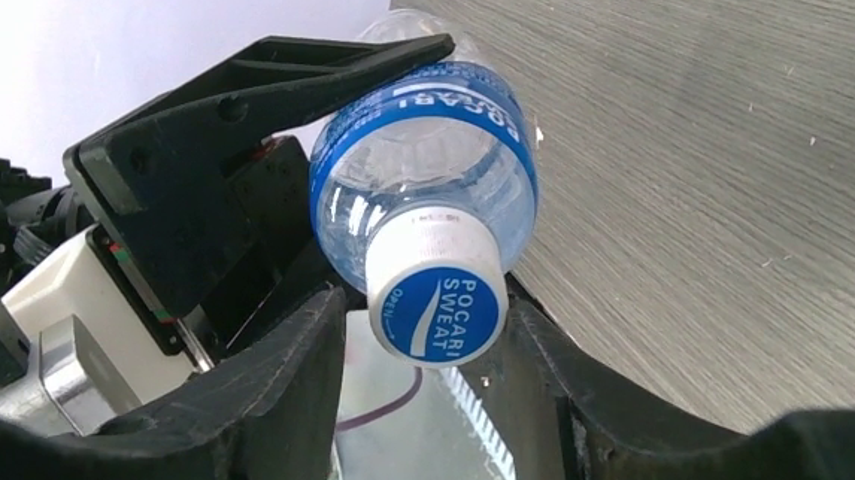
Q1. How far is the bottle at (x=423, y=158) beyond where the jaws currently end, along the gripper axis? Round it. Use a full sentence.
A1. Looking down the gripper's axis, the fingertips are behind the bottle at (x=423, y=158) by 4 centimeters.

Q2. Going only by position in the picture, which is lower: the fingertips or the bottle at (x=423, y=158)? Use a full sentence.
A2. In the picture, the fingertips appear lower than the bottle at (x=423, y=158).

